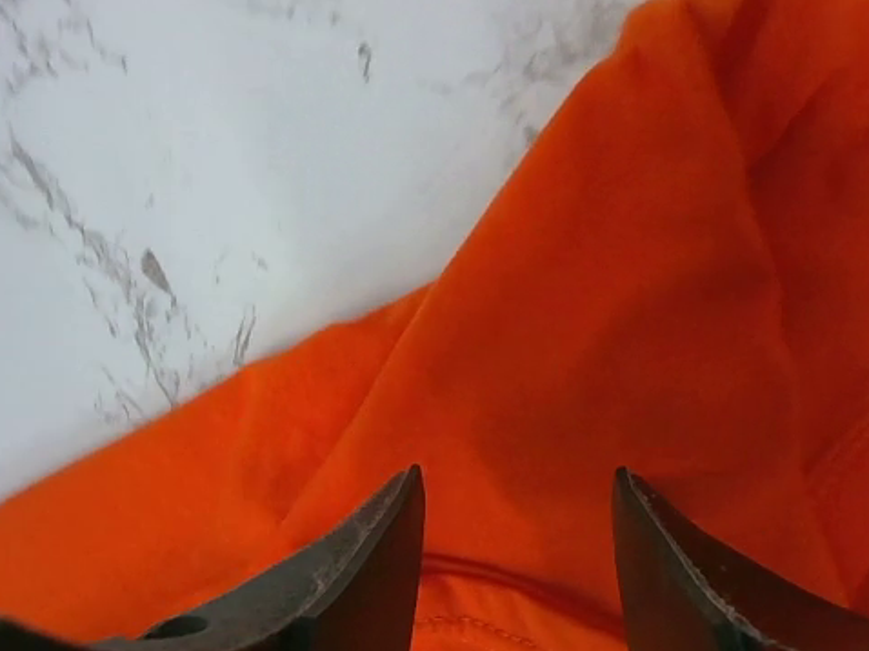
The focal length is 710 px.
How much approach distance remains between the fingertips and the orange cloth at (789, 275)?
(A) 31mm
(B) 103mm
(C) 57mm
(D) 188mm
A
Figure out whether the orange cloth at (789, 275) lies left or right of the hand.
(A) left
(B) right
B
